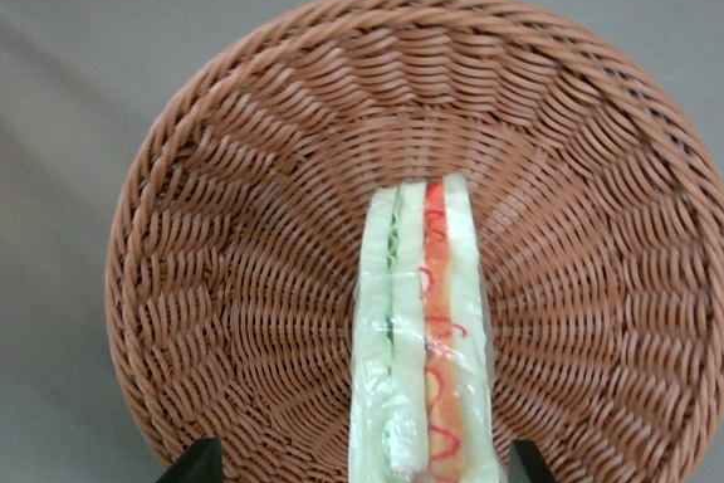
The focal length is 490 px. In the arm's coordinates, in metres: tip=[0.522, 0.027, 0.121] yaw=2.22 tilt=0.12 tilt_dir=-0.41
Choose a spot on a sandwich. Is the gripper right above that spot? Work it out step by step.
Sandwich: at (421, 361)
Where the gripper would land: (369, 447)
Error right in the picture ≈ 0.016 m
Error up in the picture ≈ 0.023 m
Picture right, in the arm's axes = (cos(yaw), sin(yaw)) = (cos(2.22), sin(2.22)) = (-0.605, 0.797)
Picture up, in the arm's axes = (-sin(yaw), cos(yaw)) = (-0.797, -0.605)
Move = error right × picture right + error up × picture up = 0.016 × (-0.605, 0.797) + 0.023 × (-0.797, -0.605) = (-0.028, -0.001) m
Target = tip + move = (0.522, 0.027) + (-0.028, -0.001) = (0.494, 0.026) m
Distance to move = √((-0.028)² + (-0.001)²) = 0.028 m
Lined up (within 0.02 m)? 0.028 ≥ 0.02, so no
